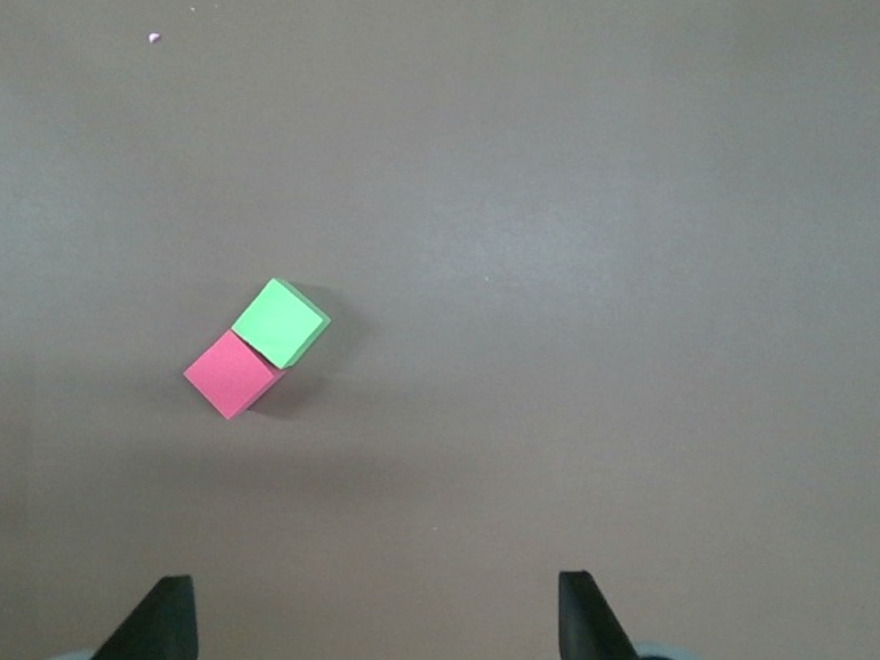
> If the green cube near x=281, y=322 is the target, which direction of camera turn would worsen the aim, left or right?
right
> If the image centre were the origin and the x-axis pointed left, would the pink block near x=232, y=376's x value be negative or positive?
positive
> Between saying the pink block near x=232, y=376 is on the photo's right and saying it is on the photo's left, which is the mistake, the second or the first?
the first
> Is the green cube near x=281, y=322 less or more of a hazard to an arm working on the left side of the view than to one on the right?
more
